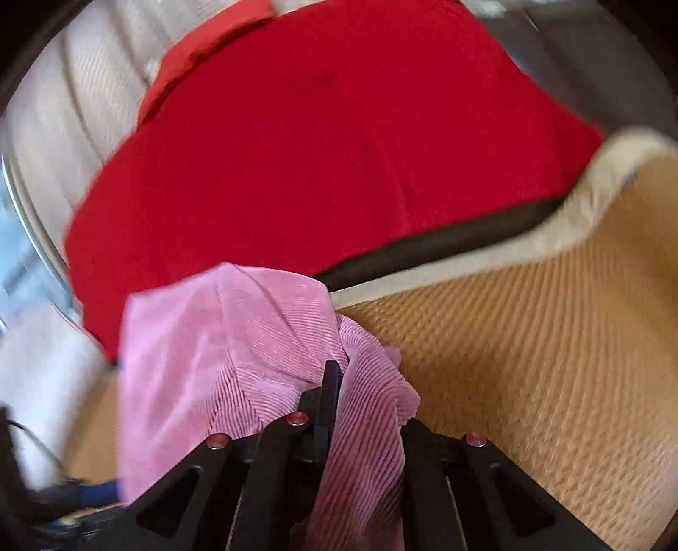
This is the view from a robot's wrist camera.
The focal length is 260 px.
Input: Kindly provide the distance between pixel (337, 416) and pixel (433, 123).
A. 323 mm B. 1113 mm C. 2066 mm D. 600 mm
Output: A.
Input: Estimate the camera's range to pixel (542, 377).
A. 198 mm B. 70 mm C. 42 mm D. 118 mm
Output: D.
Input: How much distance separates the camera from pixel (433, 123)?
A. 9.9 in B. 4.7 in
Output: A.
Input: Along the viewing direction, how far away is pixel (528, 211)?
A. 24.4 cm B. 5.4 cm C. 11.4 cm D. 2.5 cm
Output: A.
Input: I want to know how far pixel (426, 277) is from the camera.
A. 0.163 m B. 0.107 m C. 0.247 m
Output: C.
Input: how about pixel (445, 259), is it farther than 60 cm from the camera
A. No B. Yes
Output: A.
